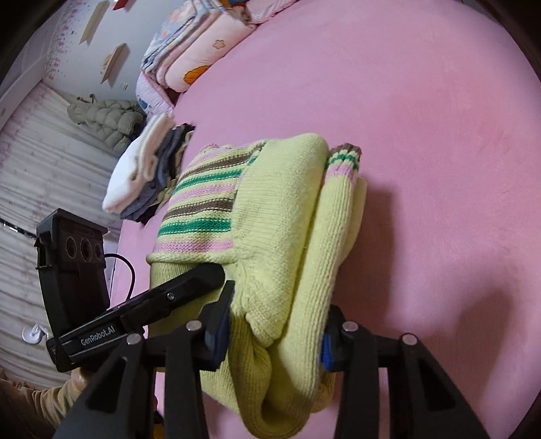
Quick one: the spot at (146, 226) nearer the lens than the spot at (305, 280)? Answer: no
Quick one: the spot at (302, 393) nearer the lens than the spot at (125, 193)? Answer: yes
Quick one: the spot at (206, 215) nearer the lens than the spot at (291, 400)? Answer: no
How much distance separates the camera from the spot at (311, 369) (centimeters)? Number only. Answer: 8.0
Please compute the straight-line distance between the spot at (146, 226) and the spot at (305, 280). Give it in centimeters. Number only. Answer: 59.8
